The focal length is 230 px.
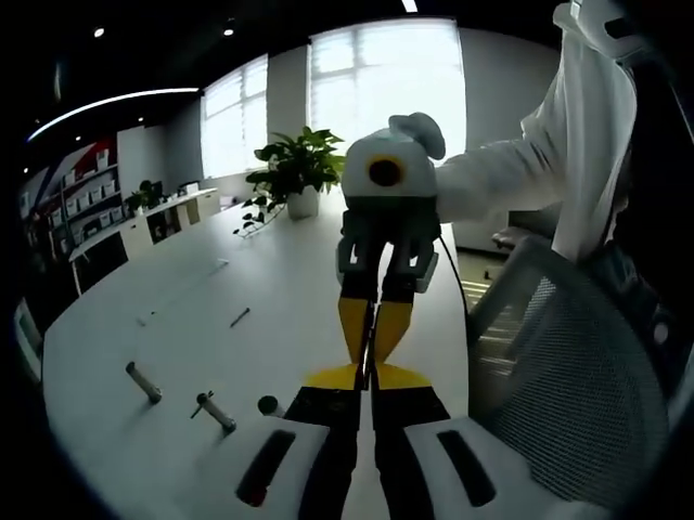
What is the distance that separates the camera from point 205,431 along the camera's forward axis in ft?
0.535

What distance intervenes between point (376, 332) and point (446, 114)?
2.506 m

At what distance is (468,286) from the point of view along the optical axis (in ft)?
5.769

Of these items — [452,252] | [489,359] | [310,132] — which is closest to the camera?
[489,359]

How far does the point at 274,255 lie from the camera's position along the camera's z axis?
1.881 ft

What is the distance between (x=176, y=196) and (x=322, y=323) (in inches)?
152.44

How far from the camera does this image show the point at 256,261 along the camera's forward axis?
1.793ft

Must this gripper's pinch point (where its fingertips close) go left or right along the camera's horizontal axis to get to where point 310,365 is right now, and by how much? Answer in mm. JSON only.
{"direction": "left", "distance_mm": 69}

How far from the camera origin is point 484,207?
0.240 meters

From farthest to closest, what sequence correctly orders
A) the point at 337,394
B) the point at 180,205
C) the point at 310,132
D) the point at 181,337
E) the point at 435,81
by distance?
the point at 180,205 → the point at 435,81 → the point at 310,132 → the point at 181,337 → the point at 337,394

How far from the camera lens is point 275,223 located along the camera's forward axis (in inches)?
32.79

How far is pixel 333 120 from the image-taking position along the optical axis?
89.39 inches

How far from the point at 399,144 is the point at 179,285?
0.577m

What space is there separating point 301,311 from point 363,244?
9.33 inches

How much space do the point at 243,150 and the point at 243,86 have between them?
1.105 meters

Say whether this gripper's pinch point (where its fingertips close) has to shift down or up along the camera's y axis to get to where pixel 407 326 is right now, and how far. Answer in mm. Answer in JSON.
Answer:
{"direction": "up", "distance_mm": 19}

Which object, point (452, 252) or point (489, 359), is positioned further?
point (452, 252)

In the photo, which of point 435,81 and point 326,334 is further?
point 435,81

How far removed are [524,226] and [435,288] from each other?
6.177 feet

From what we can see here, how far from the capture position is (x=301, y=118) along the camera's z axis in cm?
228.3

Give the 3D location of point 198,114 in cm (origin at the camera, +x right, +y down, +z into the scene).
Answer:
(-301.9, -279.6, 276.5)

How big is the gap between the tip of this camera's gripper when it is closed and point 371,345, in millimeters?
25

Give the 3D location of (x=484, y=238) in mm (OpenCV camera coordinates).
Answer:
(1332, -276, 2229)

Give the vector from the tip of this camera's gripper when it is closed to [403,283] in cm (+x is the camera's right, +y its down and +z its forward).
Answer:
(2.6, -4.5, 4.3)

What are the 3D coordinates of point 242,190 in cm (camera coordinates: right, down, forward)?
(-185.4, -116.0, 311.2)

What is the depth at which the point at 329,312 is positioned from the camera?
37.1cm

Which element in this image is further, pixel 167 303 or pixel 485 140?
pixel 485 140
